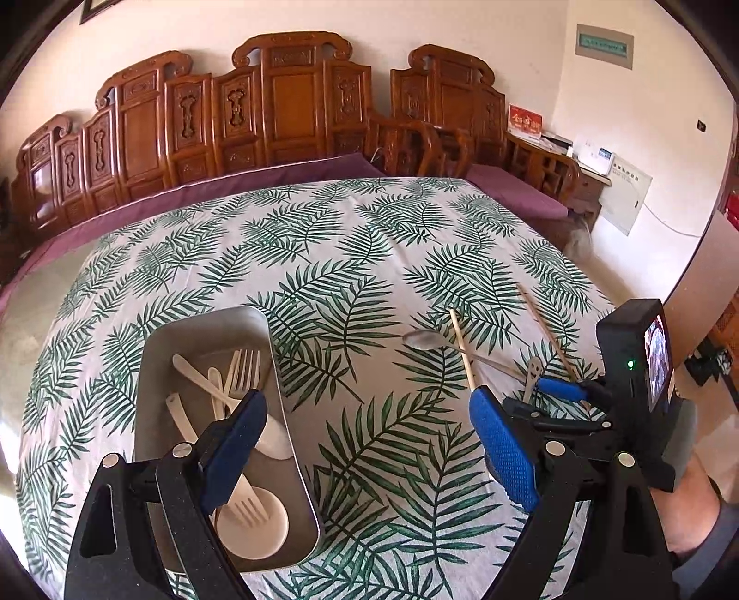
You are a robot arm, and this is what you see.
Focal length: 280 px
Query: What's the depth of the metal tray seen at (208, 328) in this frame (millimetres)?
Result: About 234 millimetres.
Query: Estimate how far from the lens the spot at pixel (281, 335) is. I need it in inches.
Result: The depth is 11.1 inches.
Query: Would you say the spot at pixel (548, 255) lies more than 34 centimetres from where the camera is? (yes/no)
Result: Yes
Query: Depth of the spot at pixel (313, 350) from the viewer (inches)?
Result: 10.8 inches or so.
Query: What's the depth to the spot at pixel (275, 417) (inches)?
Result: The depth is 8.6 inches.
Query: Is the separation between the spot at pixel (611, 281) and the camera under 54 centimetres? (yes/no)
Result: No
